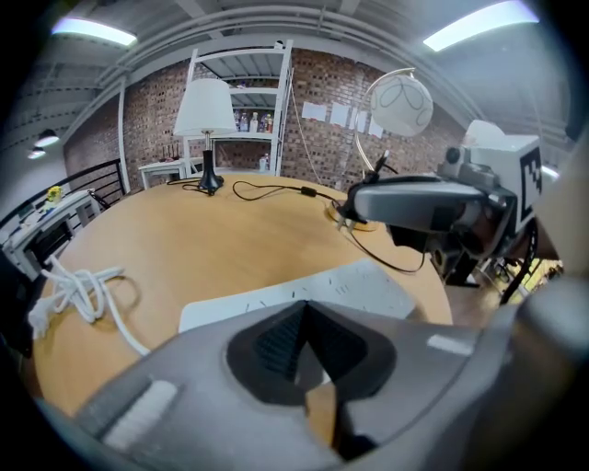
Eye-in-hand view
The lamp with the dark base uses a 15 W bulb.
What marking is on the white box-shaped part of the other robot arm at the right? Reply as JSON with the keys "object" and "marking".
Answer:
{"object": "white box-shaped part of the robot arm", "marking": "black and white square marker pattern"}
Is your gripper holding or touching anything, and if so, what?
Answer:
Something tan or wooden-looking shows between the gripper's jaws, but it isn't clear whether they are holding it.
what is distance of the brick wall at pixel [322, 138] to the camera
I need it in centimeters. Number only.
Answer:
151.0
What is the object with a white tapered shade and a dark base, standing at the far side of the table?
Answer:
A table lamp
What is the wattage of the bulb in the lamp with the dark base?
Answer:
15 W
